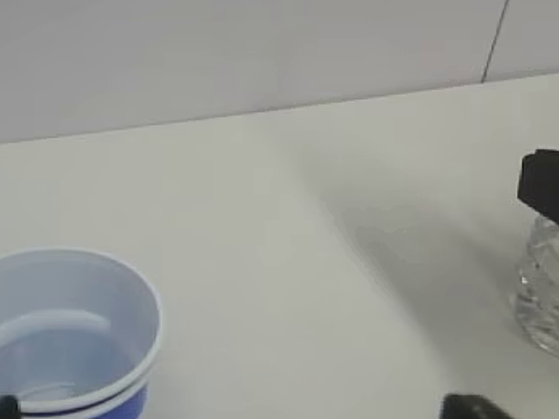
Checking: how far is pixel (407, 82) from my camera right now? (Unit: cm) Round it.

58 centimeters

At what distance from the camera does the cup @ (50, 386) appear? (Unit: cm) Round it.

27 centimeters

Estimate the distance from the camera to pixel (477, 366). (Unit: cm) Round it.

37 centimeters

Work out how far the cup @ (50, 386) is from pixel (238, 256). (Unit: cm) Round it.

16 centimeters

I want the one farther from the camera, pixel (45, 214) or pixel (180, 333).

pixel (45, 214)

please estimate depth for pixel (346, 66)
(Unit: cm) Round it.

55 centimeters

What's the camera's distance to pixel (376, 337)? (Unit: cm) Round it.

37 centimeters

